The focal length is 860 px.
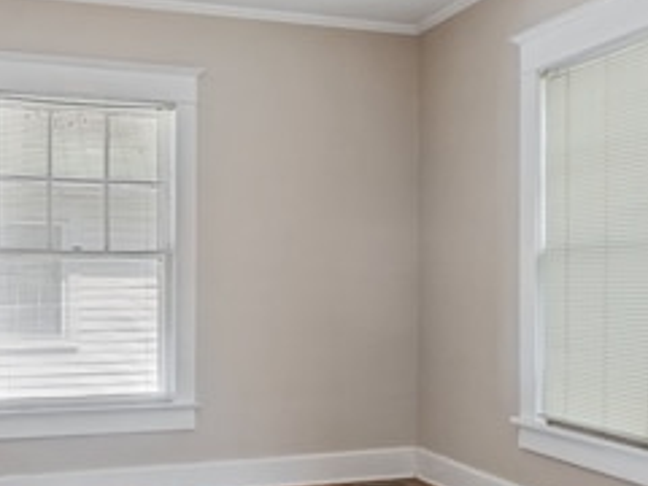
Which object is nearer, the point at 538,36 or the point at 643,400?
the point at 643,400

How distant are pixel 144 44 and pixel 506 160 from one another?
2104mm

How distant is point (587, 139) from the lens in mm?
4213

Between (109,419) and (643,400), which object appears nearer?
(643,400)

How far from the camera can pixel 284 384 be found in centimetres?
514

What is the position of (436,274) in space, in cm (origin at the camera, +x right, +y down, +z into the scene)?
(66, 20, 536)

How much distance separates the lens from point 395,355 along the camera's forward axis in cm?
544

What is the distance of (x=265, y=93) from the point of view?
5.20 m

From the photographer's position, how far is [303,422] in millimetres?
5181

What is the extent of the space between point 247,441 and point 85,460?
96 centimetres

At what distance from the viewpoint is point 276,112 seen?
5.22m

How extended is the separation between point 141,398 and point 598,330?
2.44 m

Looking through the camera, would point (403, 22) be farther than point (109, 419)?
Yes

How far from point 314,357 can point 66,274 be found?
1.57m

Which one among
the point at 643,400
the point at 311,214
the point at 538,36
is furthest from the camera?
the point at 311,214

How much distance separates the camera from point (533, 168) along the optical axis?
452 centimetres

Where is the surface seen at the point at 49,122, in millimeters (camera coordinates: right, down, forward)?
(-1523, -657, 4701)

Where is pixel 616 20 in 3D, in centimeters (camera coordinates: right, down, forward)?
(124, -95, 398)

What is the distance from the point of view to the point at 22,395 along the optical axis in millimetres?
4527

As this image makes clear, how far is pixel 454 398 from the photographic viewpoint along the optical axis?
5112 millimetres

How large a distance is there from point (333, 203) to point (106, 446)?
6.54 feet

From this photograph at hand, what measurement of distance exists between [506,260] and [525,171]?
483 millimetres

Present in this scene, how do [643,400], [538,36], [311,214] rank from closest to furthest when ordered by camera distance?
[643,400] < [538,36] < [311,214]
